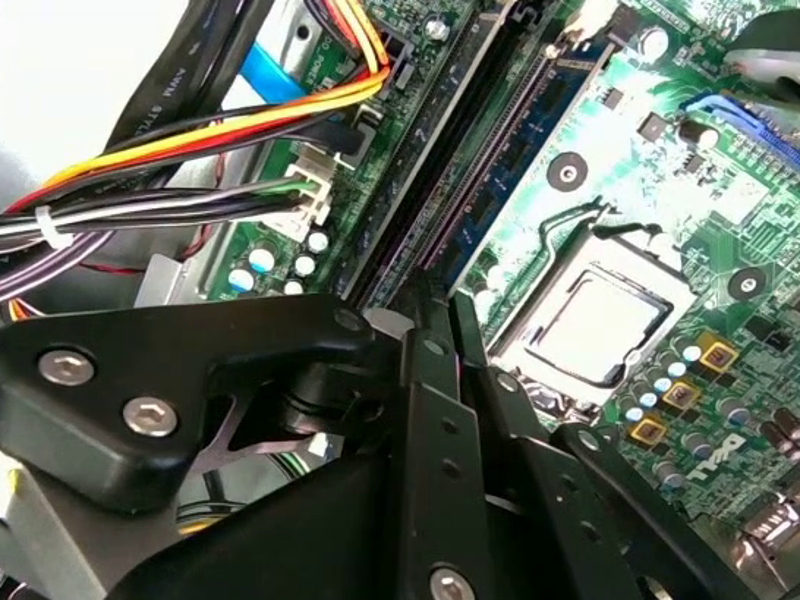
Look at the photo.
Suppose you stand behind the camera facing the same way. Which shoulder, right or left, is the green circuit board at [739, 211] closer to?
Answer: right
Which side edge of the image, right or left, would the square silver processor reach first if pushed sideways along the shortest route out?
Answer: right
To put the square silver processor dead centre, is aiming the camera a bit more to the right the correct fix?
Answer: yes
